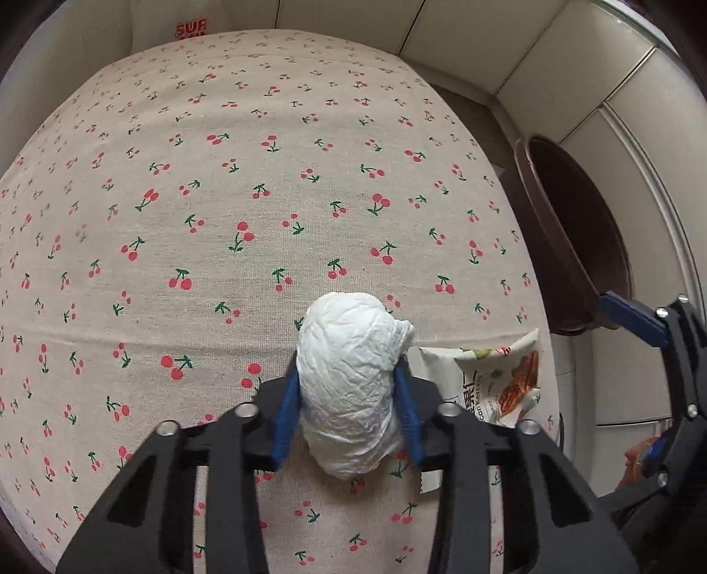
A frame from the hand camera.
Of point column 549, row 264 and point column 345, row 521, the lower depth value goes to point column 345, row 521.
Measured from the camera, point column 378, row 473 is 11.7 centimetres away.
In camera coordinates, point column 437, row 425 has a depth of 7.3 centimetres.
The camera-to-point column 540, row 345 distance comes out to 13.8 centimetres.
